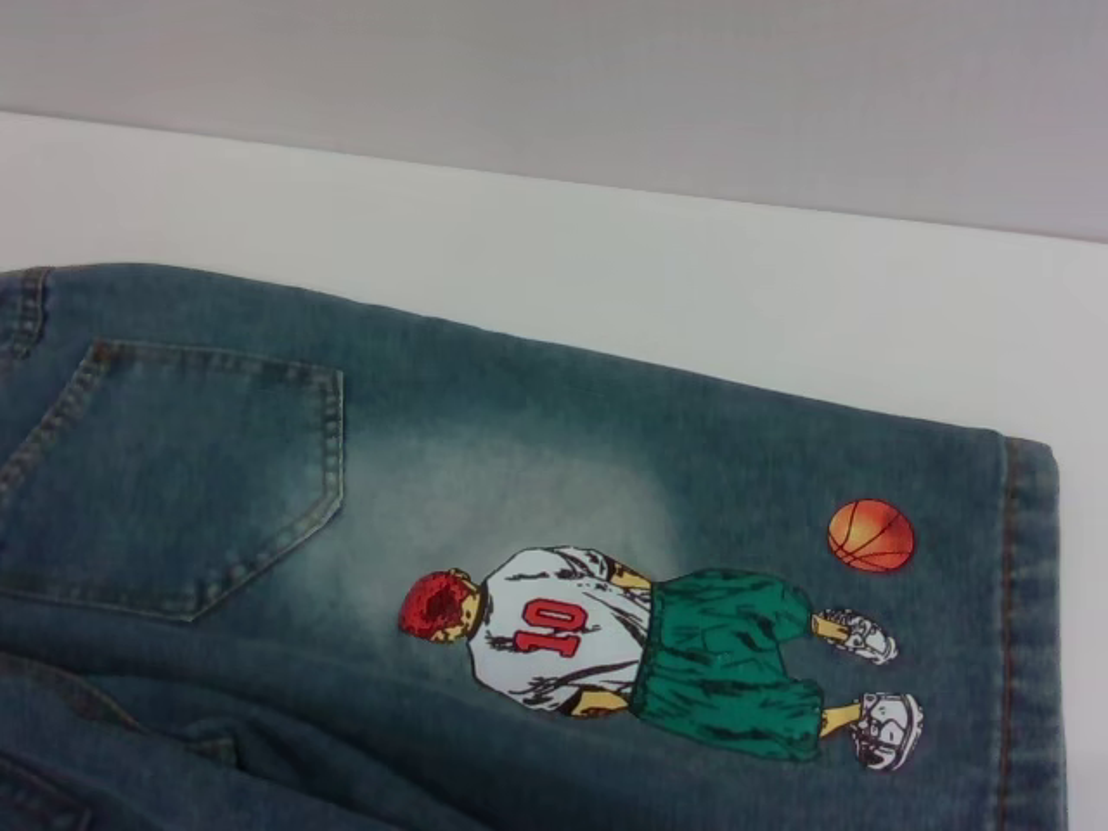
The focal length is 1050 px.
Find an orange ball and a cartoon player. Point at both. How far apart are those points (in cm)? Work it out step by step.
Orange ball: at (871, 535), depth ~ 34.8 cm
Cartoon player: at (572, 632), depth ~ 34.0 cm
Gap across the image ~ 10.4 cm
Depth gap = 34.8 - 34.0 = 0.8 cm
Distance = sqrt(gap across the image**2 + depth gap**2) = sqrt(10.4**2 + 0.8**2) = 10.4 cm
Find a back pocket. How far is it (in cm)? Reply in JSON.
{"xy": [179, 466], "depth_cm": 39.7}
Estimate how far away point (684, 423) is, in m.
0.385
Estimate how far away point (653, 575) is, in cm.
34.9
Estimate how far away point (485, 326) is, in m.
0.435
